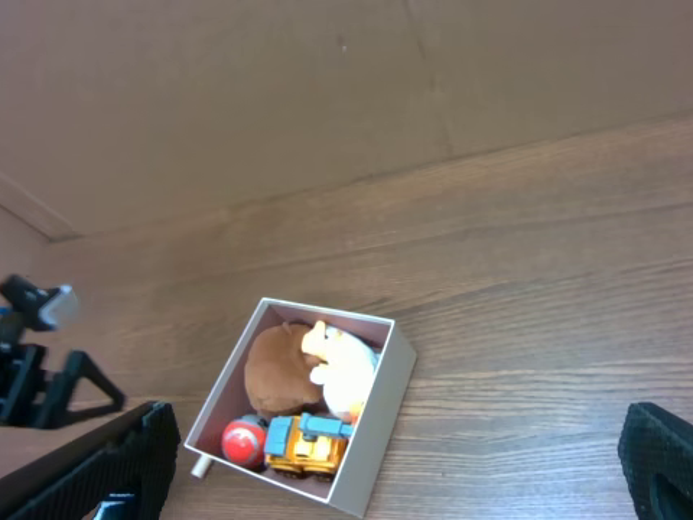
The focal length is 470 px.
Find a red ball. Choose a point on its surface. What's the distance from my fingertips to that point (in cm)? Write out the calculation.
Where the fingertips would meet: at (390, 430), depth ≈ 9.5 cm
Red ball: at (243, 434), depth ≈ 52.1 cm
Forward = object depth - fingertip depth = 52.1 - 9.5 = 42.6 cm
Right of the fingertips ≈ -16.5 cm
Down from the fingertips ≈ 16.2 cm
Straight-line distance = sqrt(forward^2 + right^2 + down^2) = sqrt(42.6^2 + (-16.5)^2 + 16.2^2) = 48.5 cm
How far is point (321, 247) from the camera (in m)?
0.75
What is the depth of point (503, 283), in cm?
60.4
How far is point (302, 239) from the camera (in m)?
0.78
